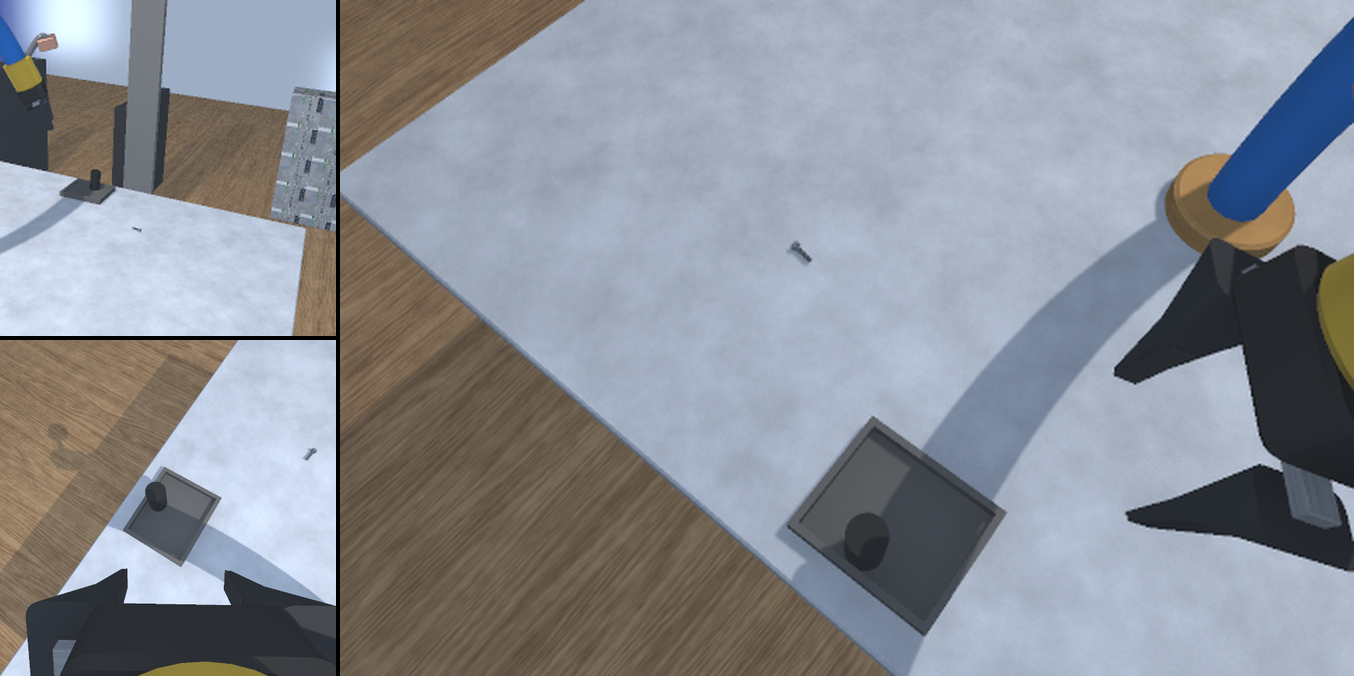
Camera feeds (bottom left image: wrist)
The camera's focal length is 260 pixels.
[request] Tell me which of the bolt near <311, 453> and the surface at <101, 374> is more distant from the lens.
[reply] The surface at <101, 374>
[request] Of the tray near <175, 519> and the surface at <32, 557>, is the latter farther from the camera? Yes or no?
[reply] Yes
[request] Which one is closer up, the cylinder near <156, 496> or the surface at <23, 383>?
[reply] The cylinder near <156, 496>
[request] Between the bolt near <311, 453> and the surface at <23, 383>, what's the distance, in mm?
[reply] 1456 mm
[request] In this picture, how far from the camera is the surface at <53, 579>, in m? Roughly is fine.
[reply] 1.03 m
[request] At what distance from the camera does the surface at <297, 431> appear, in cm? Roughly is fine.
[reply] 37 cm
